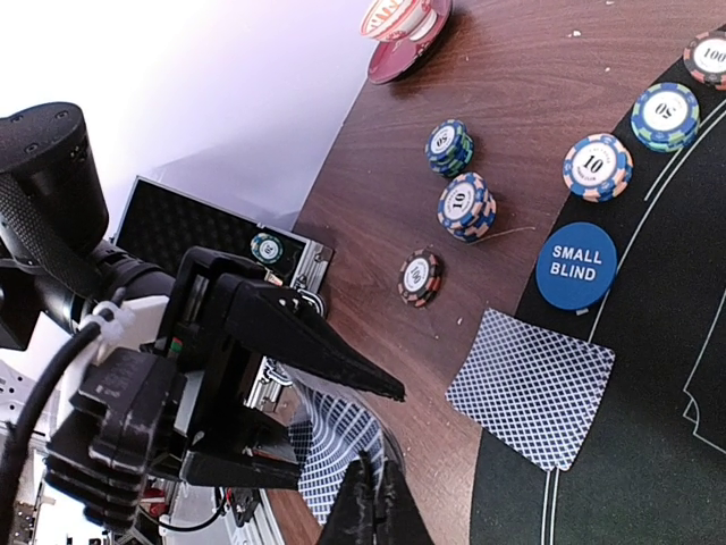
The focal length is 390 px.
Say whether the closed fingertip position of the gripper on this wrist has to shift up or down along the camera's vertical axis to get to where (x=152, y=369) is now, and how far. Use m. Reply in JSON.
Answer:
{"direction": "up", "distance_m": 0.026}

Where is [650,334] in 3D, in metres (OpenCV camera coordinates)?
(0.129, 0.029, 0.142)

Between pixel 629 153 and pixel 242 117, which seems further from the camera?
pixel 242 117

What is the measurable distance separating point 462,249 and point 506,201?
0.05 metres

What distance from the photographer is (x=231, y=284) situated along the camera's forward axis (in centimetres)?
13.7

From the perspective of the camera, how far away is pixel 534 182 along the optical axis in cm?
23.1

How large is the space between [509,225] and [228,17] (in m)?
0.52

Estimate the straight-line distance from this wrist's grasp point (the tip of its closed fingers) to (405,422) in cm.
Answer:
17.2

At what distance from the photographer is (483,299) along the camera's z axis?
237mm

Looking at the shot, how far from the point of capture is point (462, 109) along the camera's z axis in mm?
317

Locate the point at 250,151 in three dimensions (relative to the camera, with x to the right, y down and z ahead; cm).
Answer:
(-18.2, -18.2, 55.5)

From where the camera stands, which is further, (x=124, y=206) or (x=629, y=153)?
(x=124, y=206)

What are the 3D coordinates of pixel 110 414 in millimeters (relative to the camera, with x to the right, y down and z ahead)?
(-55, 31, 66)

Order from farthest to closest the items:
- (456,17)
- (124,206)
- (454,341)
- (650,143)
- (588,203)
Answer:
(124,206) → (456,17) → (454,341) → (588,203) → (650,143)

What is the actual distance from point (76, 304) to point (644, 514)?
0.28 m

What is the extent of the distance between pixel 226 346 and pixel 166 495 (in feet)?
3.00

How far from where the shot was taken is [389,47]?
1.524 feet

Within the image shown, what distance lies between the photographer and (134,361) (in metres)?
0.09

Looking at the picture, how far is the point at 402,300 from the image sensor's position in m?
0.30

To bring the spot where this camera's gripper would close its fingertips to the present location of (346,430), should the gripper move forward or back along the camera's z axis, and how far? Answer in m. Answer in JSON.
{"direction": "forward", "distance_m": 0.028}

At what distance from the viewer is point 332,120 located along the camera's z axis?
0.60 meters

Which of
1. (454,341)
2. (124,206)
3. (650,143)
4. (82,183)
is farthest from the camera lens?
(124,206)

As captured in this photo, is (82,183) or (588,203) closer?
(82,183)

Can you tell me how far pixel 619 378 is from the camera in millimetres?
148

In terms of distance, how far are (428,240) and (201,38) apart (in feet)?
1.52

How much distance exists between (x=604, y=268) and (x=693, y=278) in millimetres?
48

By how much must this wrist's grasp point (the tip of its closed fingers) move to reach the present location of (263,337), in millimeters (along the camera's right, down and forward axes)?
(-40, -30, 45)
